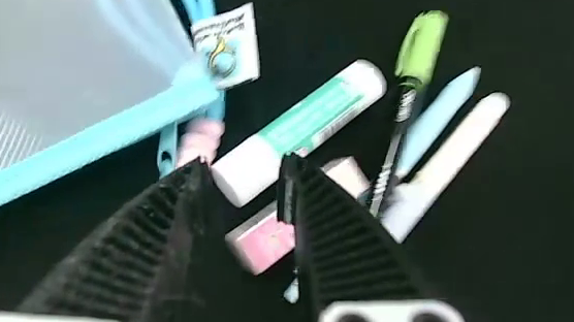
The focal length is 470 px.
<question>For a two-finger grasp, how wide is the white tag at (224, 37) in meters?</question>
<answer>0.022 metres</answer>
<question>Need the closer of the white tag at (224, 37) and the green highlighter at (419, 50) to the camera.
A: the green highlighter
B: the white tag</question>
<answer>B: the white tag</answer>
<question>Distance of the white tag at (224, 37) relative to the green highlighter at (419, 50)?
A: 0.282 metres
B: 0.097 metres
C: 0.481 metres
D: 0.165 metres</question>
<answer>B: 0.097 metres</answer>
